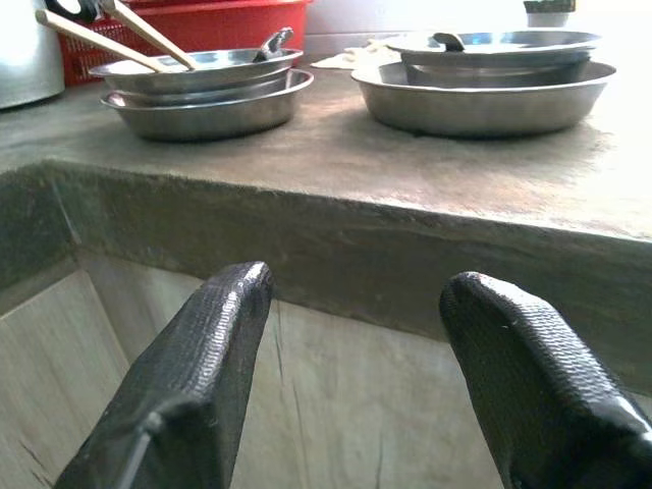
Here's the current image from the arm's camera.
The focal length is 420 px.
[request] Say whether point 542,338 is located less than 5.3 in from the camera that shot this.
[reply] yes
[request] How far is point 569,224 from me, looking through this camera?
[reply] about 6.6 in
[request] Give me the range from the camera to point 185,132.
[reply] about 11.5 in
